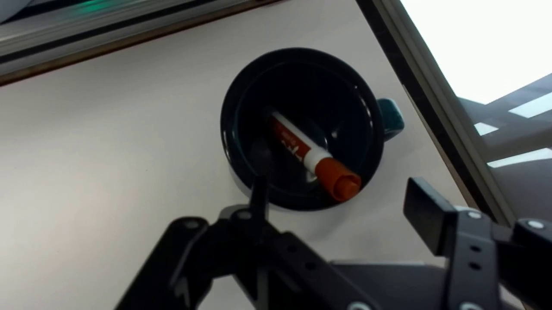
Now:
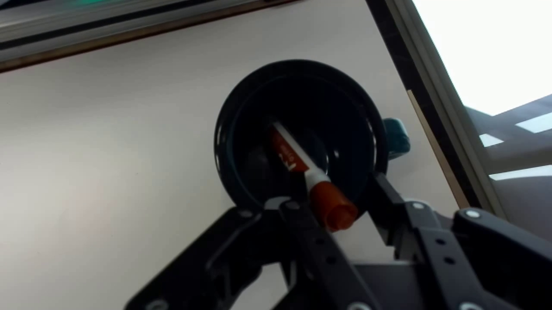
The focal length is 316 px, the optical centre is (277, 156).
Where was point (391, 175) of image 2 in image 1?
[390, 157]
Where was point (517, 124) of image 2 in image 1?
[510, 110]
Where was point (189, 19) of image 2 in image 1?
[187, 21]
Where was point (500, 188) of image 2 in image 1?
[498, 175]
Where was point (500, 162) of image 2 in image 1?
[497, 150]
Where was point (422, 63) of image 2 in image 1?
[413, 58]
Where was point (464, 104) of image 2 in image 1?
[456, 95]
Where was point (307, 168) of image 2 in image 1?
[309, 148]
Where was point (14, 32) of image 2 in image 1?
[23, 42]
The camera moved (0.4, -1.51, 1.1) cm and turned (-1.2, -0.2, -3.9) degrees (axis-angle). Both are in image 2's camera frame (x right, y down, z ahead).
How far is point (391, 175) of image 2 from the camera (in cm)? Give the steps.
Match in image 1: (390, 157)
Lens distortion: small
Without the rotation = (390, 157) rotated by (1.2, 0.2, 3.9) degrees = (391, 158)
Parallax in y = 158 - 175 = -17 px
Pixels from centre = 158 - 156 = 2 px
Depth = (focal length * move down - pixels from centre * move ahead) / parallax = (316 * (-1.51) - 2 * 1.1) / (-17) = (-477.16 - 2.2) / (-17) = -479.36 / (-17) = 28.2 cm
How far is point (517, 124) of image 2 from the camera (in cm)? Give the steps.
Match in image 1: (510, 110)
Lens distortion: small
Without the rotation = (510, 110) rotated by (1.2, 0.2, 3.9) degrees = (515, 119)
Parallax in y = 119 - 124 = -5 px, too small to triangulate
Depth by eye: about 94.4 cm
